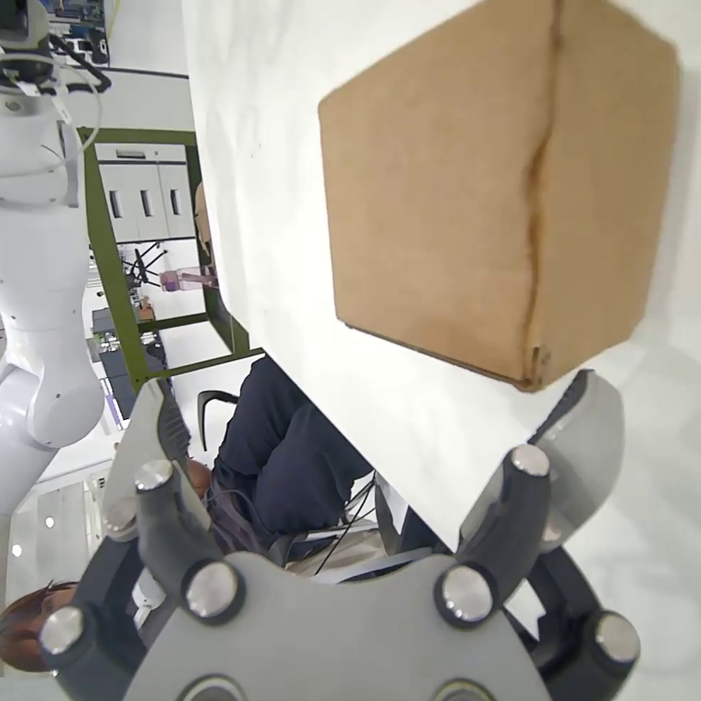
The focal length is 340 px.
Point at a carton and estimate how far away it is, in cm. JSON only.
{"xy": [499, 198], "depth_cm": 7.1}
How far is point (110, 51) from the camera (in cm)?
377.1
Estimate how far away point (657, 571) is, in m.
0.13
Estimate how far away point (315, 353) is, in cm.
34.8
